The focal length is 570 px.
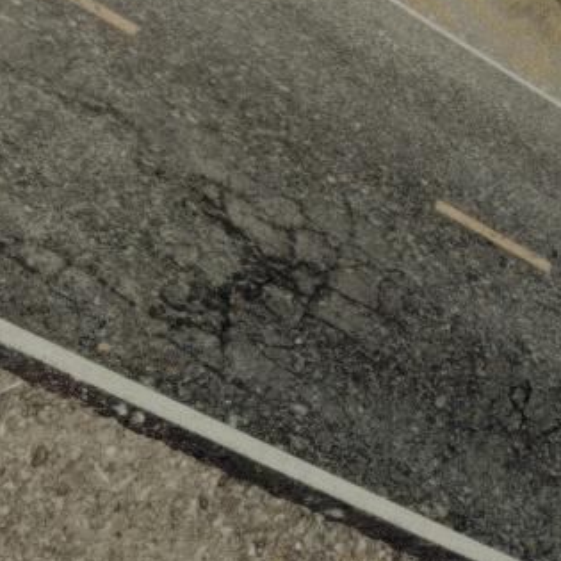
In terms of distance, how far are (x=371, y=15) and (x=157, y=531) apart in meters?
7.39

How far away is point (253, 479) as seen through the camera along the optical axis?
200 inches

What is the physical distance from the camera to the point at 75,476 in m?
4.69

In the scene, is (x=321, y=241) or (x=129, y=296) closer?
(x=129, y=296)

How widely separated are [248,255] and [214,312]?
2.38 feet

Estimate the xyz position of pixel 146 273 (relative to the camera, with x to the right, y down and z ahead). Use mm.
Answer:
(-1232, -75, 5387)

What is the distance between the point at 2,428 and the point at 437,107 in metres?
6.55

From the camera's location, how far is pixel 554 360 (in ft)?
21.7

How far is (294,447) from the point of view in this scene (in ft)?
17.2

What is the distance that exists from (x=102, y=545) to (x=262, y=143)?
4240 millimetres

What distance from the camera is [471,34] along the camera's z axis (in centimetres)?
946

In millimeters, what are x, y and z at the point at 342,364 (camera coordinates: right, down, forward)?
(635, 826, 5693)

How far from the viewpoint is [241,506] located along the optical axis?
16.4 ft

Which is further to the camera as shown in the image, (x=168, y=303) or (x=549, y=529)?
(x=549, y=529)

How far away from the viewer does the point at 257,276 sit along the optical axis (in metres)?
5.75

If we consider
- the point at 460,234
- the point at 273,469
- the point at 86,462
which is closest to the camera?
the point at 86,462

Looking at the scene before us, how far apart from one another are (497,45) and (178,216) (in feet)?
23.3

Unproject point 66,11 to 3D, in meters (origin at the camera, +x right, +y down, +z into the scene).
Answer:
(-2.33, -2.96, 6.27)

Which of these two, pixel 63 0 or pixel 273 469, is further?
pixel 63 0

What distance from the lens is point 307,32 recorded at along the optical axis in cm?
757

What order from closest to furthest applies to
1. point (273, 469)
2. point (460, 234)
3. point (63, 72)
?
point (273, 469), point (63, 72), point (460, 234)

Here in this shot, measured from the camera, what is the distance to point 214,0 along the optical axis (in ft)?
23.6

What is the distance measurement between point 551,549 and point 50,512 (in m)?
4.70
